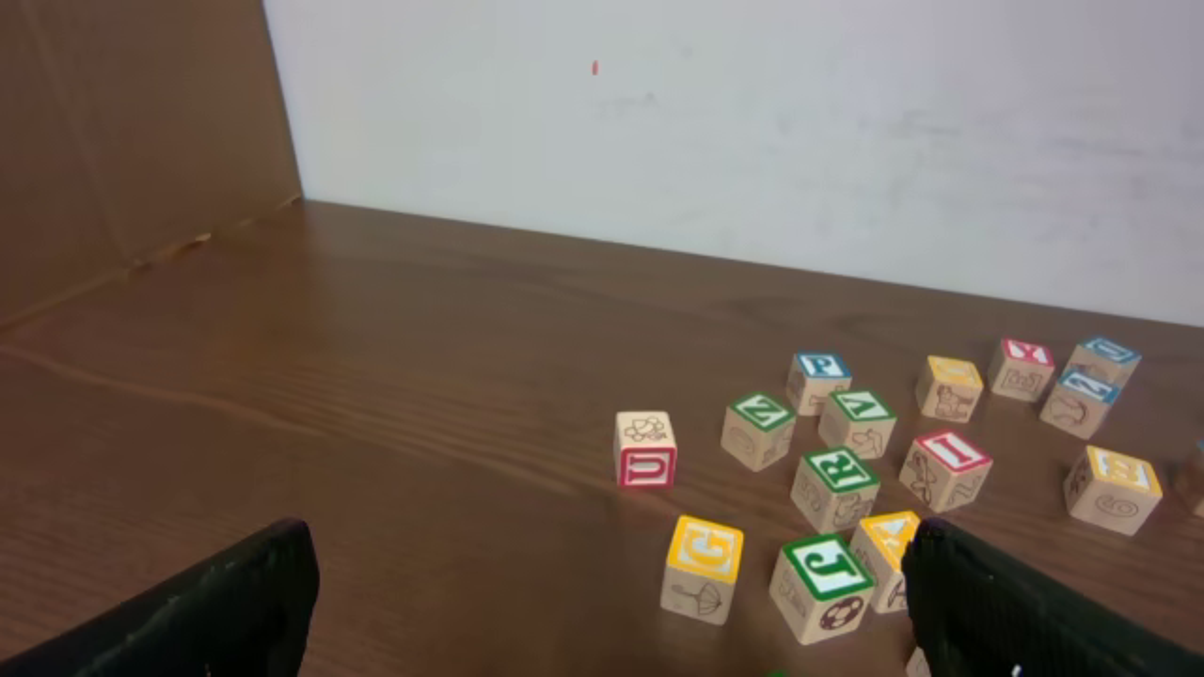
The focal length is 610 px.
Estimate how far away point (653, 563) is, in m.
0.294
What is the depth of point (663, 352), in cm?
45.6
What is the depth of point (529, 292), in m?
0.528
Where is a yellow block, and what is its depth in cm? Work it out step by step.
Position in the image: (708, 544)
Edge pixels: (671, 540), (741, 558)
Span in the image = √((741 - 671)² + (558 - 540)²) = 72 px
True span ≈ 3.0 cm
Distance = focal length · true span / span in the image = 610 · 3.0 / 72 = 25.4 cm
